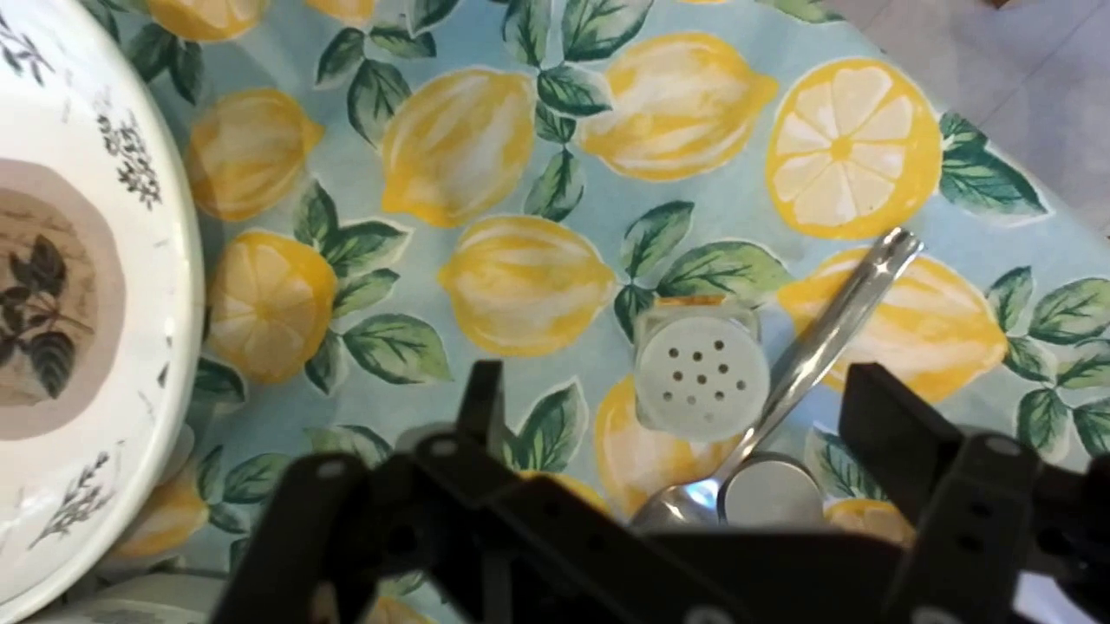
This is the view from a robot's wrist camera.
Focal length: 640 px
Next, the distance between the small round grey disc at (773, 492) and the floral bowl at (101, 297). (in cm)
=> 34.8 cm.
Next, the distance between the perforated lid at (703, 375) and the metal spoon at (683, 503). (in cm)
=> 11.3 cm.
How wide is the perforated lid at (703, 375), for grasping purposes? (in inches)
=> 1.6 in.
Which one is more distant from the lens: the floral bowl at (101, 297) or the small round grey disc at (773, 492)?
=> The floral bowl.
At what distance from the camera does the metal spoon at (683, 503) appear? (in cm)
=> 28.4 cm.
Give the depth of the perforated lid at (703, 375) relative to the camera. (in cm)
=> 19.4 cm.
